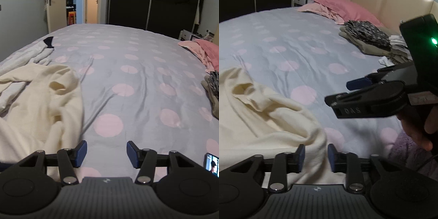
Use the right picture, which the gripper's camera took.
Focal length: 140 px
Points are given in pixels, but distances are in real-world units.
distance from the spot at pixel (386, 26) to the spot at pixel (402, 104)?
Answer: ~126.1 cm
From this vantage point, how far off is the spot at pixel (370, 160)?
Answer: ~9.0 cm
how far is it the cream knit garment at (244, 112) to the spot at pixel (301, 2)
Answer: ~199.3 cm
Between the spot at pixel (301, 2) and the cream knit garment at (244, 112), which is nearer the lens?
Answer: the cream knit garment at (244, 112)
Find the distance between the spot at pixel (253, 106) and the camera.
Answer: ~23.8 cm
Answer this for the image: the spot at pixel (386, 26) closer to the camera than the spot at pixel (297, 95)?
Answer: no
Check: the spot at pixel (400, 73) nearer than 7 cm to camera?
Answer: no
